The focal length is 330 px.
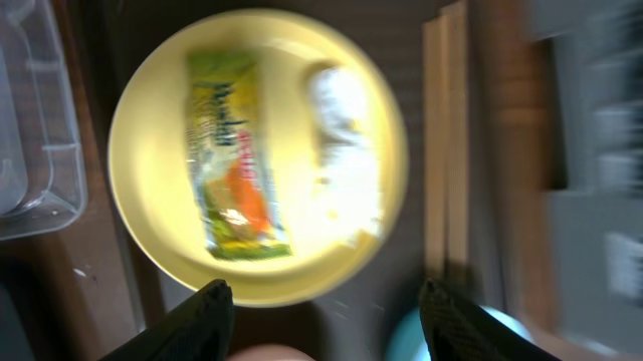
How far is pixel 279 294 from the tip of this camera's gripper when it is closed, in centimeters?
12.3

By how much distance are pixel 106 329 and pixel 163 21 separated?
18.6 centimetres

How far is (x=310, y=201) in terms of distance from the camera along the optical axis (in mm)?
231

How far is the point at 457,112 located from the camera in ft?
0.899

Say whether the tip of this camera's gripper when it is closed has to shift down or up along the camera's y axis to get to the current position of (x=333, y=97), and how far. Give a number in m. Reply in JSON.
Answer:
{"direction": "up", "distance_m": 0.088}

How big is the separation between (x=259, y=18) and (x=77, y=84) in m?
0.110

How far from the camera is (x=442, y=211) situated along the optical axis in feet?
0.894

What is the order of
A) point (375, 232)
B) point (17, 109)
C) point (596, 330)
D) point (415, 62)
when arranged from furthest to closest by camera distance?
point (596, 330) → point (415, 62) → point (375, 232) → point (17, 109)

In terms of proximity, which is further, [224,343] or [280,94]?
[280,94]

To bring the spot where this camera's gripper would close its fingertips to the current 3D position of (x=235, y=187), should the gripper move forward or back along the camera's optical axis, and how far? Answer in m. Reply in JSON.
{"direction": "forward", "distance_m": 0.109}

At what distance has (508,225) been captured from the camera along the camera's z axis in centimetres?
30.6

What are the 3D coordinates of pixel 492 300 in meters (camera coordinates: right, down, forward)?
(0.156, 0.110, 0.299)

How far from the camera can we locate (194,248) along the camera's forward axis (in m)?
0.201

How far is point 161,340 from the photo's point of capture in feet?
0.195

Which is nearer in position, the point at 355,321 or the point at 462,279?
the point at 355,321

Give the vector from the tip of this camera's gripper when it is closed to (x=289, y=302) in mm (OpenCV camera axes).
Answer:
(-21, 43, 112)

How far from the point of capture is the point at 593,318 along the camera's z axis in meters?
0.309

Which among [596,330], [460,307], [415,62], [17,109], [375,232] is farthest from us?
[596,330]

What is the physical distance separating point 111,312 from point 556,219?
38.4 centimetres

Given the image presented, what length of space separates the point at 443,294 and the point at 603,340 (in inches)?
13.60

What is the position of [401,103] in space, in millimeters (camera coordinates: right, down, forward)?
(61, -61, 256)

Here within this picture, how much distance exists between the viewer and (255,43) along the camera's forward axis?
0.685 feet

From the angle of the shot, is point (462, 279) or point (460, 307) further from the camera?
point (462, 279)

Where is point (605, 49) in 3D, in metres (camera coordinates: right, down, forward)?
(0.230, -0.108, 0.264)

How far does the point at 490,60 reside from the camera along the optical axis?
28.9 cm

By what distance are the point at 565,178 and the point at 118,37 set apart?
1.263ft

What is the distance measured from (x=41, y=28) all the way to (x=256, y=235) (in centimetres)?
16.2
